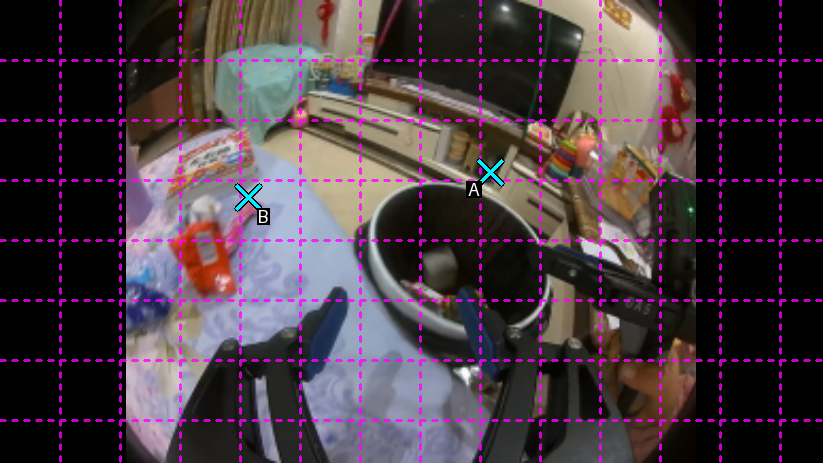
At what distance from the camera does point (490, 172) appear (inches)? 44.9 in.
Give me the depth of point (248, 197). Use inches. 9.5 in.
